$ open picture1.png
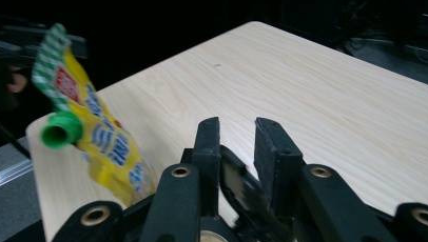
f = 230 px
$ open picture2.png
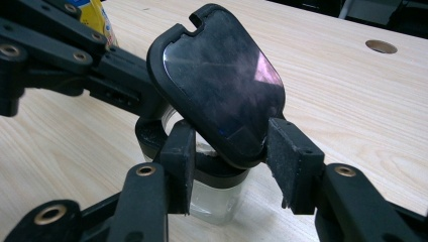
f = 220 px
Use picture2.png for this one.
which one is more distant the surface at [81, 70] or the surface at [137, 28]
the surface at [137, 28]
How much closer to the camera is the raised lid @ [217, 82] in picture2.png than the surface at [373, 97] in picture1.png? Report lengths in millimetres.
262 millimeters
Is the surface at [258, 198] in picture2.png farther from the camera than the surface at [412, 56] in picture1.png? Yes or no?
no
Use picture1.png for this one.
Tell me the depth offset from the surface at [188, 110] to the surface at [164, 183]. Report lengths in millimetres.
-347 millimeters
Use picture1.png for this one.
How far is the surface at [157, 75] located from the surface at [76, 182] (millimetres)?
265 millimeters
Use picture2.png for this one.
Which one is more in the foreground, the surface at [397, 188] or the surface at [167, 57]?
the surface at [167, 57]
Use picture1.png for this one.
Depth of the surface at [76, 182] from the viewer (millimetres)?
333 millimeters
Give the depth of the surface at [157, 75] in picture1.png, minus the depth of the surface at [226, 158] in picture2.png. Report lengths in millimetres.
384 millimeters
